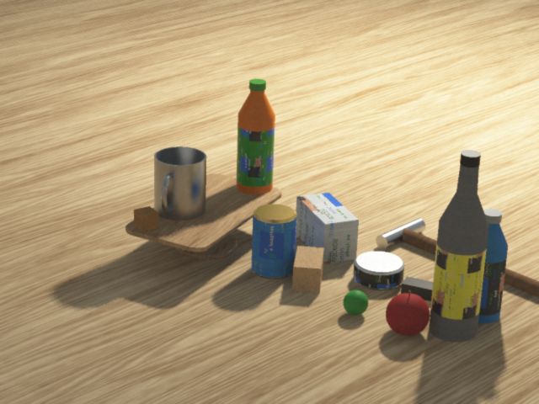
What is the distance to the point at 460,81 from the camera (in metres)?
3.269

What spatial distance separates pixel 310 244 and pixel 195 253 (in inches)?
8.02

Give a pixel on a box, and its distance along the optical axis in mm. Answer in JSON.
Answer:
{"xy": [327, 226], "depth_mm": 2283}

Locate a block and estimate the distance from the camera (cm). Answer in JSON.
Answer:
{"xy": [146, 219], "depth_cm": 222.8}

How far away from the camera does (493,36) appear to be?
3636 mm

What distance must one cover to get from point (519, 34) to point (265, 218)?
1674 millimetres

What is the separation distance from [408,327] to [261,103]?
51.7 centimetres

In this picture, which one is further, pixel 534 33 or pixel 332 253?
pixel 534 33

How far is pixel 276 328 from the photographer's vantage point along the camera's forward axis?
2.097 m

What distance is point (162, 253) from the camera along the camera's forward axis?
2330mm

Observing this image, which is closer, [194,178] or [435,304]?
[435,304]

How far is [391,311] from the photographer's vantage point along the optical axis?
206.8 centimetres

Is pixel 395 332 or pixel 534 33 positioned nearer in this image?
pixel 395 332

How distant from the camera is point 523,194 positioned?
2627mm

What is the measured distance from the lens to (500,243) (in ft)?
6.853

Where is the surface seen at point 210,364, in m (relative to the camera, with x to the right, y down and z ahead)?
(-0.087, 0.243, 1.989)

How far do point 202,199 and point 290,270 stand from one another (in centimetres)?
19.6

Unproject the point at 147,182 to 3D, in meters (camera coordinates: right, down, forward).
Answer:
(-0.239, -0.039, 2.621)

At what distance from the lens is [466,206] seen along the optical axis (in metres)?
2.002
